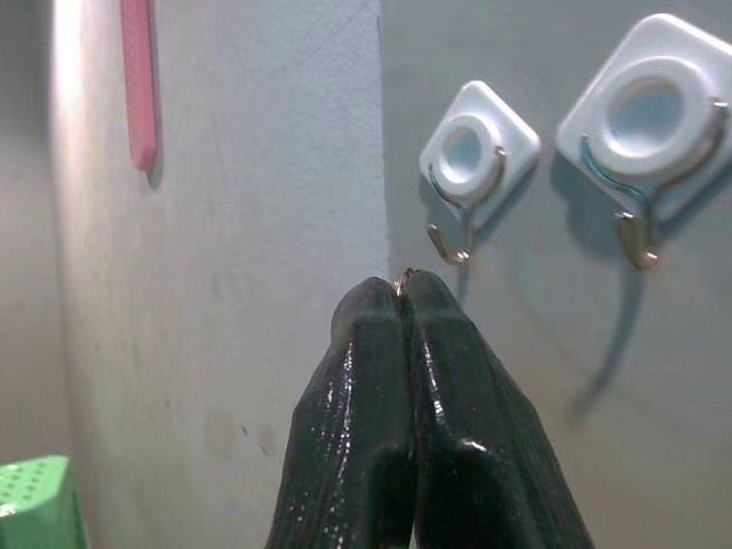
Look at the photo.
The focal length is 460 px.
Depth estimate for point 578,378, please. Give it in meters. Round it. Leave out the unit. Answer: 0.14
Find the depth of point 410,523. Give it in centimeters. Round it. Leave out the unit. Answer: 6
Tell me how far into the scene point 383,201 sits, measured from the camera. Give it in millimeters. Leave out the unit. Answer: 218
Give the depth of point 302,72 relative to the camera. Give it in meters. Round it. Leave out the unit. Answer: 0.27
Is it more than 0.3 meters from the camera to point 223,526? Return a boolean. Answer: true
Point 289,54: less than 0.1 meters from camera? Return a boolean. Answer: false
